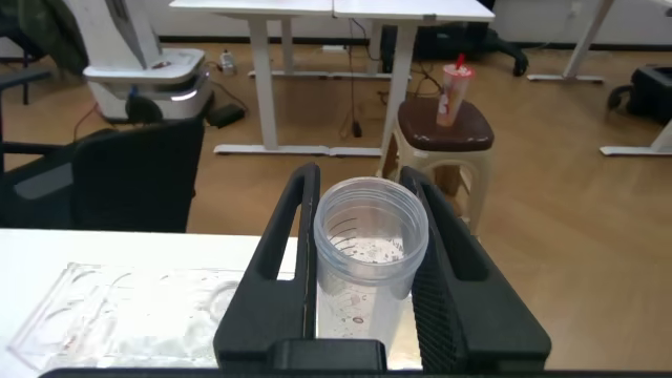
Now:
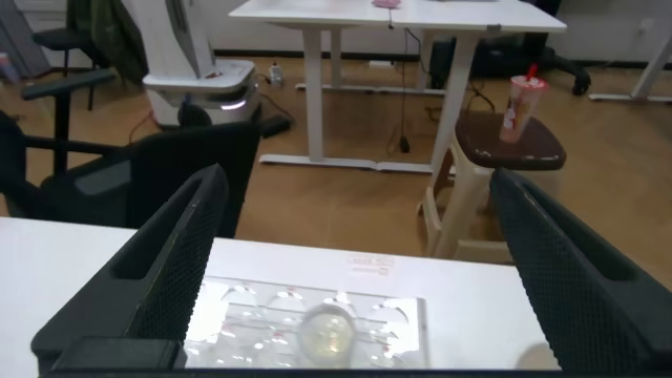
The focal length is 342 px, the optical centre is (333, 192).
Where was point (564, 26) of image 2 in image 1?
[493, 16]
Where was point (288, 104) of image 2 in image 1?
[241, 92]
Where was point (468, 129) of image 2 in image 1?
[409, 115]
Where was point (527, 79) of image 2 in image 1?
[457, 67]
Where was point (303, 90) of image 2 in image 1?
[254, 79]
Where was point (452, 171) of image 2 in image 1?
[398, 154]
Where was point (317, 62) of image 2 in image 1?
[264, 51]
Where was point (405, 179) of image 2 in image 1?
[358, 162]
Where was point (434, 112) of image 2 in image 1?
[384, 97]
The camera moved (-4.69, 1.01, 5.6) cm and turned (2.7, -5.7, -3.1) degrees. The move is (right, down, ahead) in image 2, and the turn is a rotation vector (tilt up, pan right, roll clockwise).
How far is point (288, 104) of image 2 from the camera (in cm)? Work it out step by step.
In image 1: (241, 92)
Lens distortion: small
Without the rotation = (241, 92) rotated by (-2.7, 5.7, 3.1) degrees = (282, 107)
Parallax in x = 282 - 288 = -6 px, too small to triangulate
Depth by eye ≈ 227.2 cm
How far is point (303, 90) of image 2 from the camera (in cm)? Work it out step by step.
In image 1: (254, 79)
Lens distortion: small
Without the rotation = (254, 79) rotated by (-2.7, 5.7, 3.1) degrees = (296, 95)
Parallax in x = 296 - 303 = -7 px, too small to triangulate
Depth by eye ≈ 243.5 cm
